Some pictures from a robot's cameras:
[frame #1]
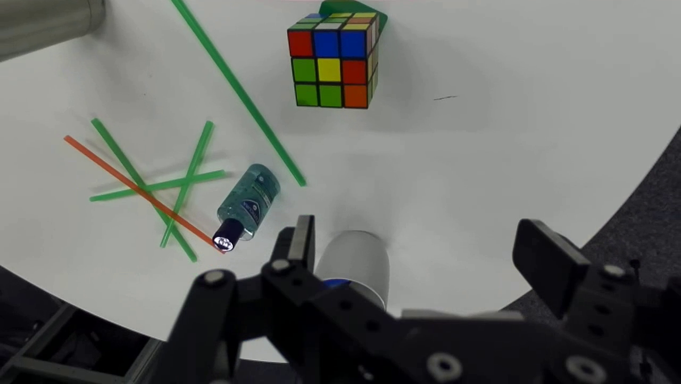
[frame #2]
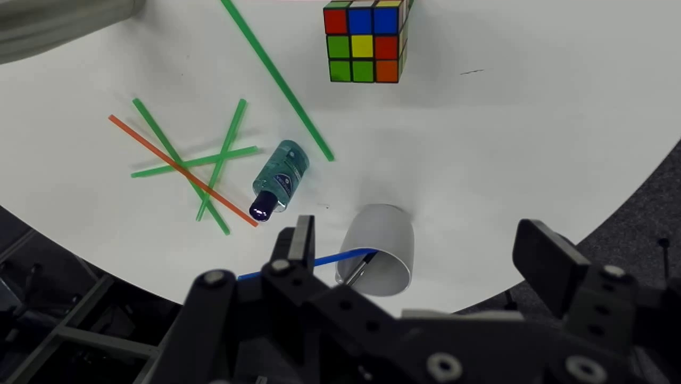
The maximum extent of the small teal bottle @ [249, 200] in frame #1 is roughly 11.5 cm.
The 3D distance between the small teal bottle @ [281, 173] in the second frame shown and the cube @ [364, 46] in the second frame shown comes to 20.4 cm.
